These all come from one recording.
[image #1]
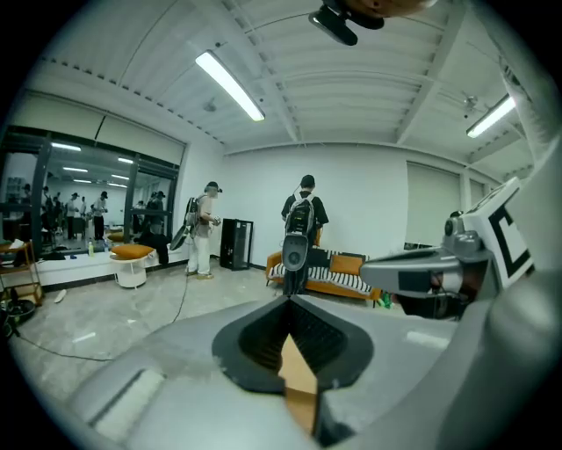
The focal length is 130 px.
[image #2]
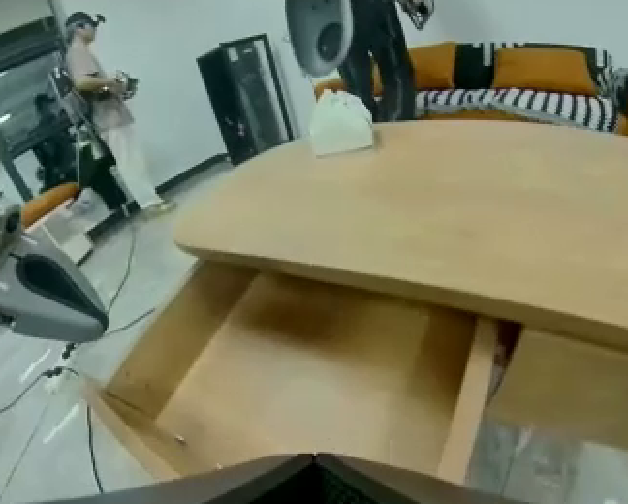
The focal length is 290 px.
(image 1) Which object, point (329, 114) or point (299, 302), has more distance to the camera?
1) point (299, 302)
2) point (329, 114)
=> 2)
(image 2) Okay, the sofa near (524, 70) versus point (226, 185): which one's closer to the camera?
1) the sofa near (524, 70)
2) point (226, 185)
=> 2)
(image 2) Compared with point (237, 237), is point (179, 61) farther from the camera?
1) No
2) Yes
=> 2)
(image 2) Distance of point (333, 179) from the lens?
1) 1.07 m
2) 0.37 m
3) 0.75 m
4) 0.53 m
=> 2)
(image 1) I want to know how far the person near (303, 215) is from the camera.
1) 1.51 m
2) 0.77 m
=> 1)
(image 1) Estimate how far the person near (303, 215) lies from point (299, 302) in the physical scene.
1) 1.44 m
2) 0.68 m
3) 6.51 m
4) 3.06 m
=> 1)
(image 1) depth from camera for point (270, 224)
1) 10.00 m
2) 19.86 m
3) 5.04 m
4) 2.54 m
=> 4)
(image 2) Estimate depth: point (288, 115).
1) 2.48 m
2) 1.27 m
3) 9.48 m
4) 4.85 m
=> 1)
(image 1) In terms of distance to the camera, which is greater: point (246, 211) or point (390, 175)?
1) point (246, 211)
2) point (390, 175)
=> 1)
